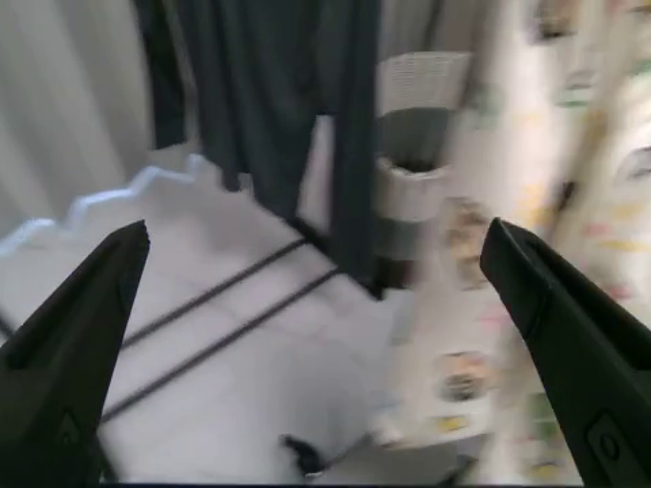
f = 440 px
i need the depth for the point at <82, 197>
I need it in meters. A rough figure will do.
about 1.3 m
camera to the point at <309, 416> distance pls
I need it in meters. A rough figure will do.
about 0.9 m
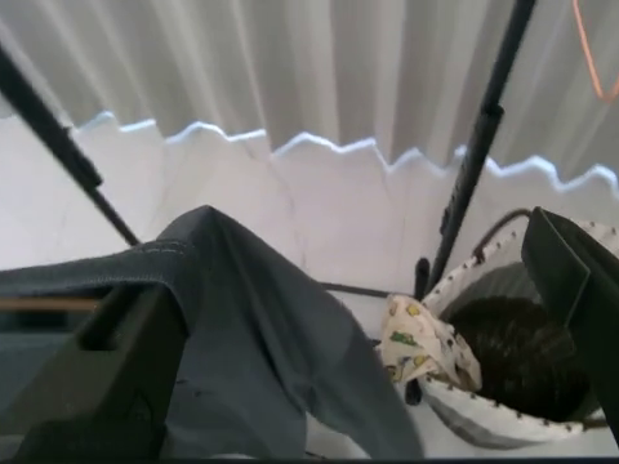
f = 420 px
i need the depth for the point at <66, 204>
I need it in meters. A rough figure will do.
about 1.4 m
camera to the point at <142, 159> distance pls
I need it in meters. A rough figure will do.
about 1.5 m
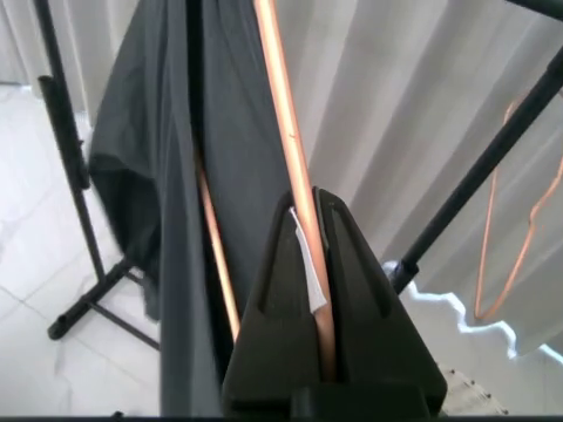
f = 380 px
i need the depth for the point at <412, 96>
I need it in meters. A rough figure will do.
about 1.0 m
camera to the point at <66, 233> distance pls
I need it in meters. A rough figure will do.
about 1.3 m
